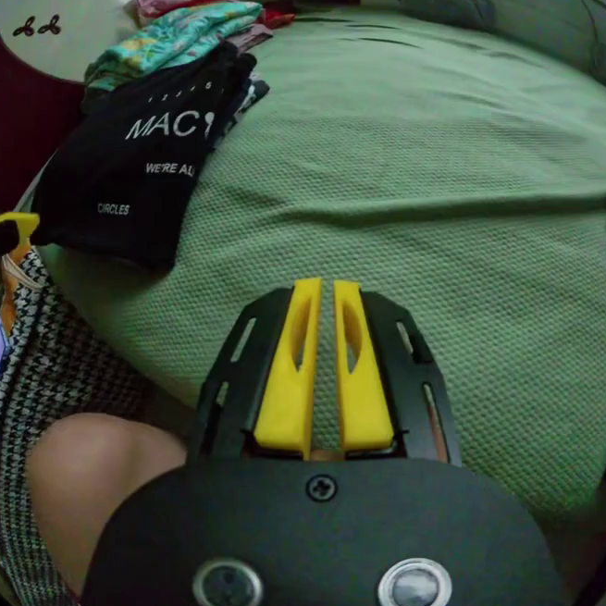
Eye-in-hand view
[request] Given the spot at pixel (447, 146) and the spot at pixel (462, 318), return the one closer to the camera.
[reply] the spot at pixel (462, 318)
[request] Tell me how far into the scene the spot at pixel (197, 336) sits, measured from the camera.
[reply] about 30.9 centimeters
[request] Is the distance from the camera to the spot at pixel (257, 151) greater than the distance to the spot at pixel (468, 416)? (Y/N)
[reply] Y
[request] Tell me the distance from the camera to the spot at pixel (450, 247).
[reply] about 26.4 centimeters
[request] Estimate the camera's range to the spot at pixel (352, 218).
[reply] about 29.7 centimeters
